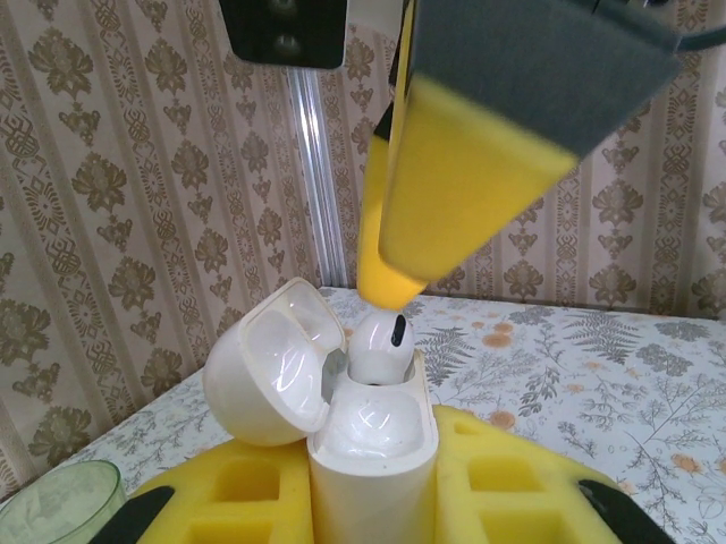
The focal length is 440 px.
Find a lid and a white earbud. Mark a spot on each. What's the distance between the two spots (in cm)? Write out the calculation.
Lid: at (263, 371), depth ~ 6.5 cm
White earbud: at (381, 342), depth ~ 9.9 cm
Offset across the image ~ 1.9 cm
Depth offset = 9.9 - 6.5 = 3.4 cm
Distance = sqrt(offset across the image**2 + depth offset**2) = sqrt(1.9**2 + 3.4**2) = 3.9 cm
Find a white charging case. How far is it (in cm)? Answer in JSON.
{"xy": [371, 439], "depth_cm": 7.0}
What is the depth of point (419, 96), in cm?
7.8
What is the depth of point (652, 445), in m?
0.42
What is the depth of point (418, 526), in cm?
6.6
